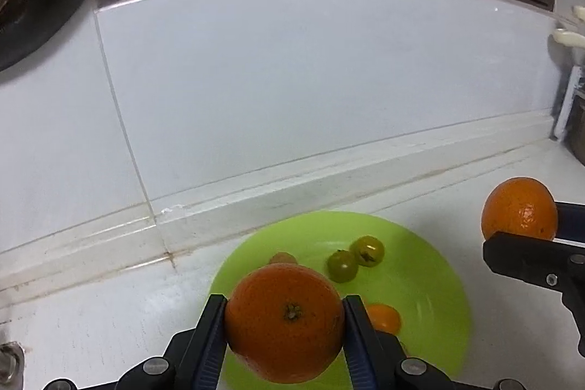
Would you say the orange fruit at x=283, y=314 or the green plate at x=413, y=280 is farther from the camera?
I'd go with the green plate.
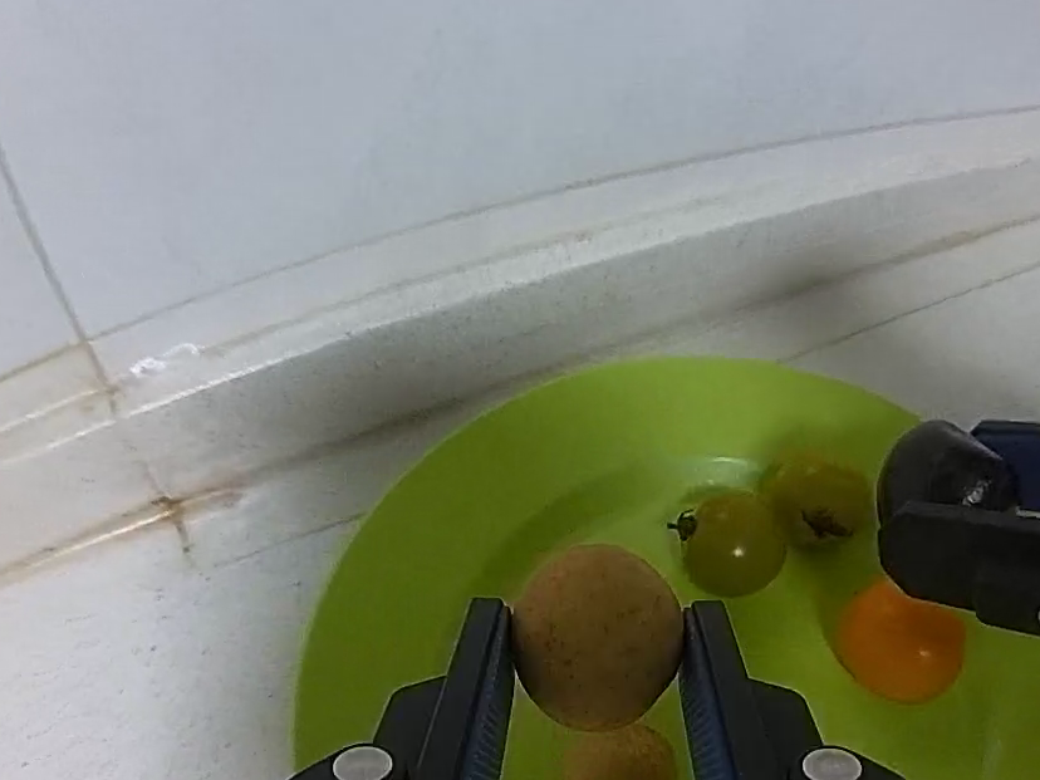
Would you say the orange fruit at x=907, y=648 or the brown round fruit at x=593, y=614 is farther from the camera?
I'd go with the orange fruit.
